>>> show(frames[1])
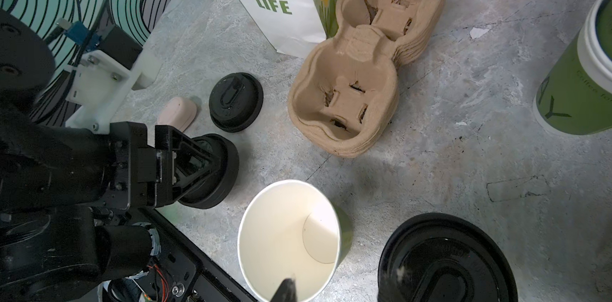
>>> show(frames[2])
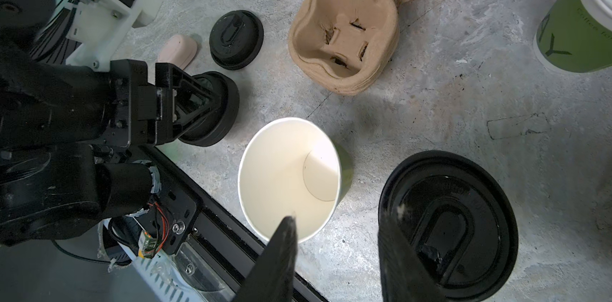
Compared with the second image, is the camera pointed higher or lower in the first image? higher
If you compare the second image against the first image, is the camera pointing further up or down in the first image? up
